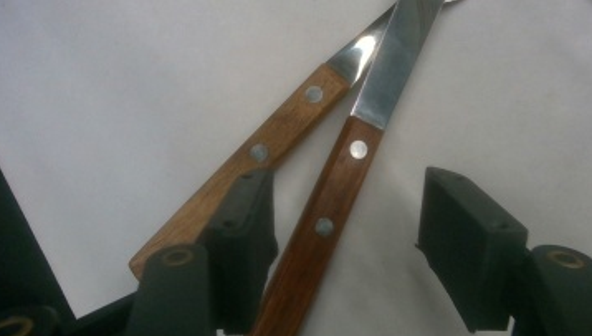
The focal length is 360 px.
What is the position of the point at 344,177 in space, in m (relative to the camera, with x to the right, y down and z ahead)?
(0.016, 0.003, 0.116)

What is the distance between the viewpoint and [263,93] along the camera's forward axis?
0.14 meters

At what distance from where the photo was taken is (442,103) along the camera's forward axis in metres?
0.12

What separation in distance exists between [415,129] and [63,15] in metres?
0.15

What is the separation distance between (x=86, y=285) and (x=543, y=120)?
17.7 cm

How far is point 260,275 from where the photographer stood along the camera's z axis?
0.265 ft

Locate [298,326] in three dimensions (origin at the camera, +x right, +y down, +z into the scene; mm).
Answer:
(1, 51, 114)

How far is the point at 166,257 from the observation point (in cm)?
6.9

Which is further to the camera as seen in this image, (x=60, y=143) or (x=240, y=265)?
(x=60, y=143)

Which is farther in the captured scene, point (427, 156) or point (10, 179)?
point (10, 179)

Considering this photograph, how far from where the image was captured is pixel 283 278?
0.12 meters

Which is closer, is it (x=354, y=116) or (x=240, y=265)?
(x=240, y=265)

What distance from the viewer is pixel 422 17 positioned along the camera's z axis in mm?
122

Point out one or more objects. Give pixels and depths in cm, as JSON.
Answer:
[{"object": "paler riveted handle", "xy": [247, 156], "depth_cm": 12.3}, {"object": "riveted darker handle", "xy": [321, 219], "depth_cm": 11.5}]

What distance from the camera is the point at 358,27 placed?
0.441 ft

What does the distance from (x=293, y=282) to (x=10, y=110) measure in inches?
5.49

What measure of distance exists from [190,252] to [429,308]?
0.283 ft

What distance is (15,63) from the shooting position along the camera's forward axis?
0.16 metres
